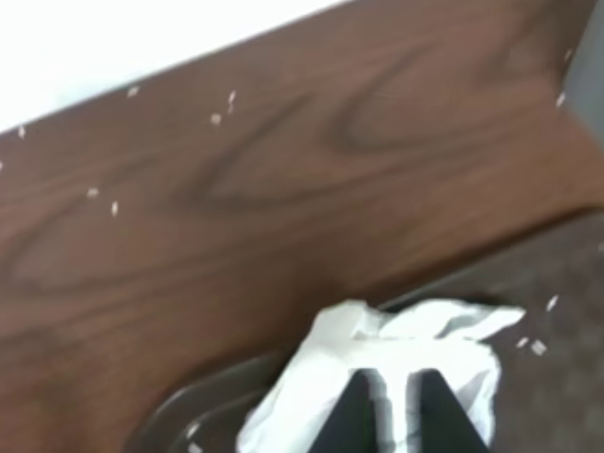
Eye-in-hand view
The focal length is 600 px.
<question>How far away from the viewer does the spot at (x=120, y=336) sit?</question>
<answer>Somewhere near 32.6 centimeters.</answer>
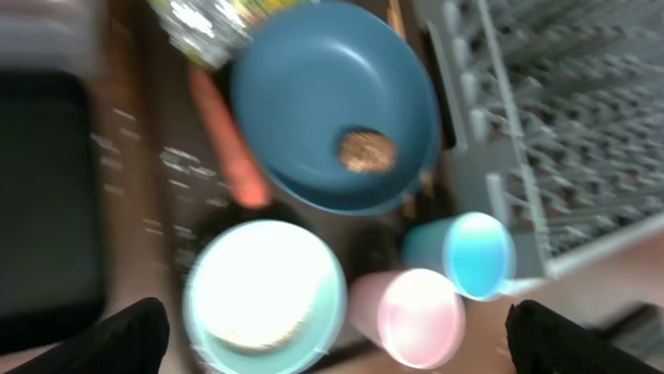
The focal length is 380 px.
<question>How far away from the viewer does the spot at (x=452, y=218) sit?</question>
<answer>Somewhere near 35.1 centimeters.</answer>
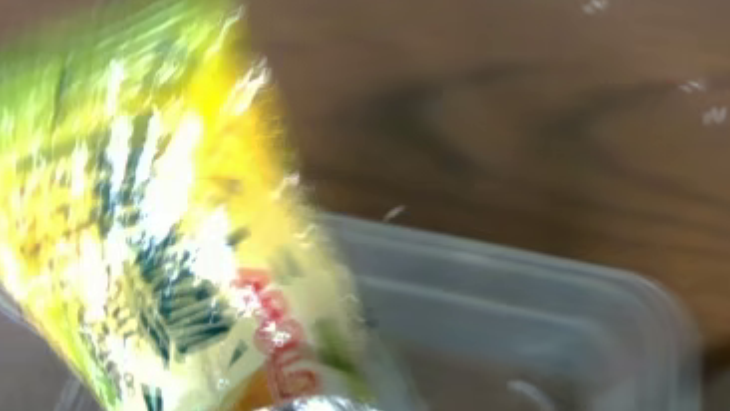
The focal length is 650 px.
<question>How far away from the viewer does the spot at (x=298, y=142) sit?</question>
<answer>Somewhere near 31.9 centimeters.</answer>
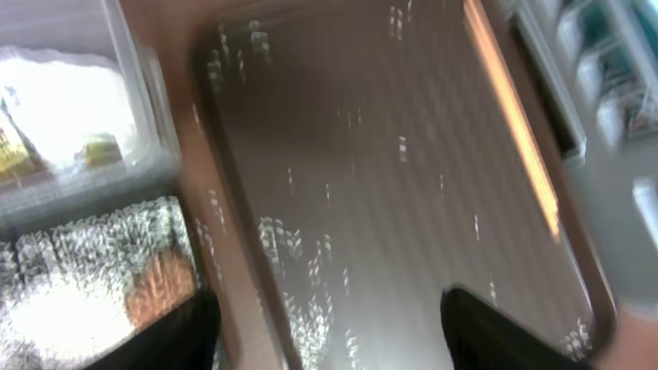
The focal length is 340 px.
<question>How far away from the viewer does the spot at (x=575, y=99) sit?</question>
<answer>Somewhere near 29.0 centimeters.</answer>
